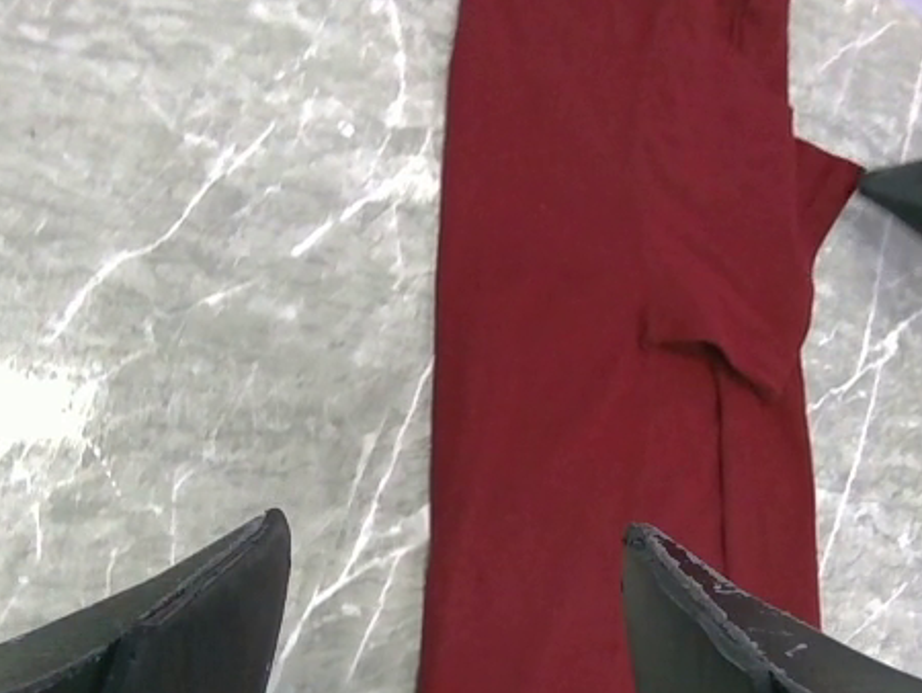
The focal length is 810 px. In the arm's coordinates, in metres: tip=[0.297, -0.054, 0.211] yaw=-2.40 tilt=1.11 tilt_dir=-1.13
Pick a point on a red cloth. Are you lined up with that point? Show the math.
Red cloth: pixel (640, 212)
Spot straight below the gripper: (212, 546)
Error right in the image: about 0.212 m
Error up in the image: about 0.184 m
Image right, in the arm's axes = (cos(yaw), sin(yaw)) = (cos(-2.40), sin(-2.40)) = (-0.737, -0.675)
Image up, in the arm's axes = (-sin(yaw), cos(yaw)) = (0.675, -0.737)
Move = error right * image right + error up * image up = 0.212 * (-0.737, -0.675) + 0.184 * (0.675, -0.737) = (-0.032, -0.279) m
Goal = tip + move = (0.297, -0.054) + (-0.032, -0.279) = (0.265, -0.333) m
Distance to move = sqrt((-0.032)^2 + (-0.279)^2) = 0.281 m
Lined up (within 0.02 m)? 0.281 >= 0.02, so no
